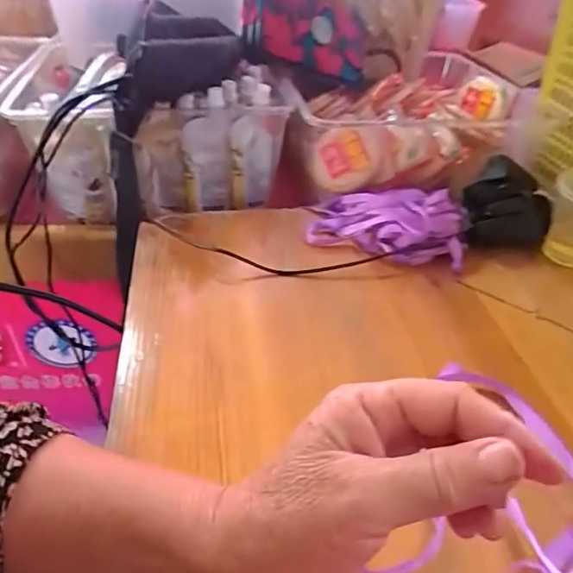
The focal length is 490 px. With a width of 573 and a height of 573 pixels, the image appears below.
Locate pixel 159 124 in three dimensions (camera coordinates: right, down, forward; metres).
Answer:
(-0.137, -0.174, 0.523)

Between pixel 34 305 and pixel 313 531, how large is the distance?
45.7 cm

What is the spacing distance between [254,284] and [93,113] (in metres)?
0.24

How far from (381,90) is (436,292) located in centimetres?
41.0

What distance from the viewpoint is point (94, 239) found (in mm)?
544

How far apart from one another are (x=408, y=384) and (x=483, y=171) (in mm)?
431

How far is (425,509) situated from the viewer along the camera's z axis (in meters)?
0.17

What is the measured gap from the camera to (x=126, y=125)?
18.87 inches

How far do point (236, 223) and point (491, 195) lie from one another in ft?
0.92

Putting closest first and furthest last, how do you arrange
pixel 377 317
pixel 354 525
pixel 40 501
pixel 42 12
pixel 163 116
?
pixel 354 525
pixel 40 501
pixel 377 317
pixel 163 116
pixel 42 12

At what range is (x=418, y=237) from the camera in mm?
461

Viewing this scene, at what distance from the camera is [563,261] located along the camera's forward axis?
48.9 centimetres

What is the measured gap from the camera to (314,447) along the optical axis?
0.18 metres

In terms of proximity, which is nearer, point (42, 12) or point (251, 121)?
point (251, 121)

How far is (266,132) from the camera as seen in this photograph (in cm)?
57.5

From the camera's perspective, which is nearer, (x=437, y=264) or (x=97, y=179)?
(x=437, y=264)

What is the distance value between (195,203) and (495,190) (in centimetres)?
34.9

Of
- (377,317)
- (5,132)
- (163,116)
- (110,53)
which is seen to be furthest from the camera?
(110,53)

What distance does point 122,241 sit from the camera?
22.25 inches

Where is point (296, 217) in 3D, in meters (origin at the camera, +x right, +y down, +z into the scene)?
(0.011, -0.075, 0.525)

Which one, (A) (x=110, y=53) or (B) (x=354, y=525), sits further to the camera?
(A) (x=110, y=53)

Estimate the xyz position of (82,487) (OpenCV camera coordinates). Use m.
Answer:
(-0.096, 0.095, 0.229)

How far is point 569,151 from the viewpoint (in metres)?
0.57
